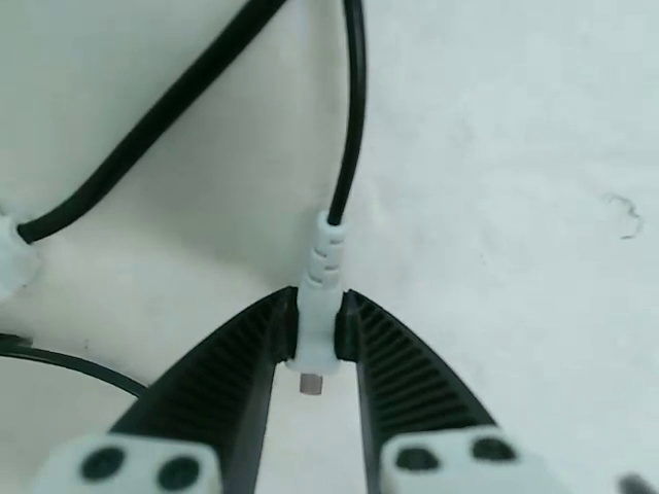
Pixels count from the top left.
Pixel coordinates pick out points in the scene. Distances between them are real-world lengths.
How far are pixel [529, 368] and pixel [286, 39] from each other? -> 125 mm
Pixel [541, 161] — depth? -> 107 mm
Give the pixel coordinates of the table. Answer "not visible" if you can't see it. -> [515, 154]
